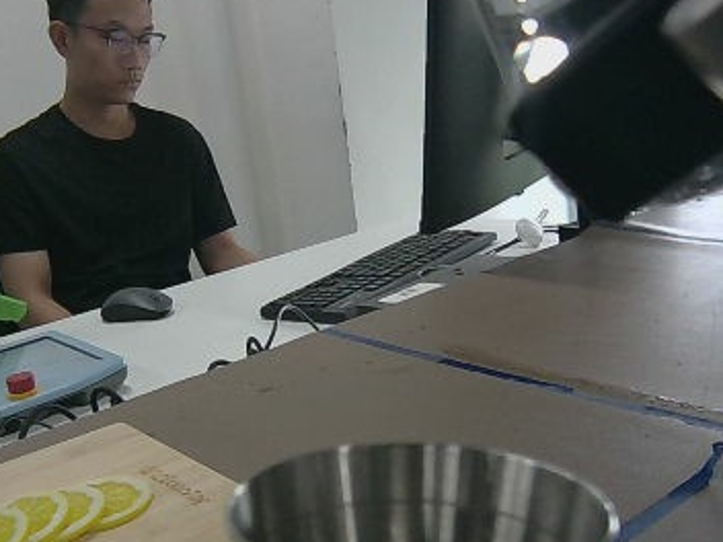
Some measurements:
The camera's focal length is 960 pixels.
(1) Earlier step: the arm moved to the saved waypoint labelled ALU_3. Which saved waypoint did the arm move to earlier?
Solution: The arm moved to the waypoint labelled ALU_3.
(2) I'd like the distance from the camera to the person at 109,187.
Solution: 1808mm
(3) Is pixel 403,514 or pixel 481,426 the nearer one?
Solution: pixel 403,514
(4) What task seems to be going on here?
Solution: It looks like a robot is being set up to handle food or drink preparation, perhaps with the lemon slices.
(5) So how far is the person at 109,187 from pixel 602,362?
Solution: 1317mm
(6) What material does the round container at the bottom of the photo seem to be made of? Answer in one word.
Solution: Metal
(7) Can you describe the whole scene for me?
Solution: A man in glasses and a black T-shirt sits at a white desk with a keyboard, a mouse and a blue-grey device with a red button. In front of the desk is a brown work surface marked with blue tape, holding a shiny metal container and a wooden board with lemon slices. A blurry dark object fills the upper right corner.
